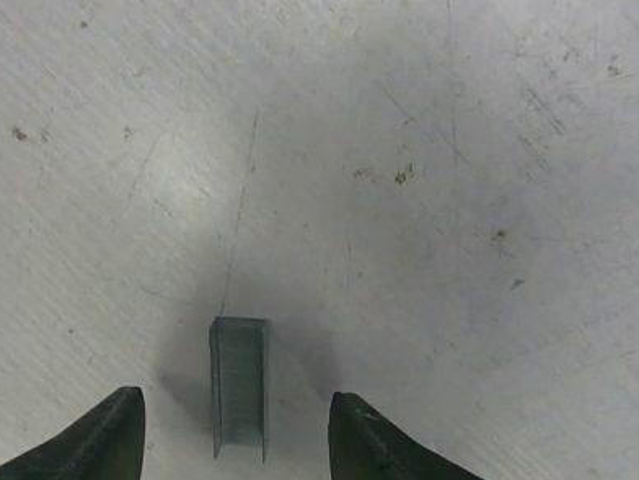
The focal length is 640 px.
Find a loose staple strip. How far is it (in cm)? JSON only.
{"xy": [238, 384], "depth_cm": 15.8}
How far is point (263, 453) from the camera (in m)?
0.164
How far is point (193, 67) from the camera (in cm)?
13.1
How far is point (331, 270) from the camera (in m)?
0.143
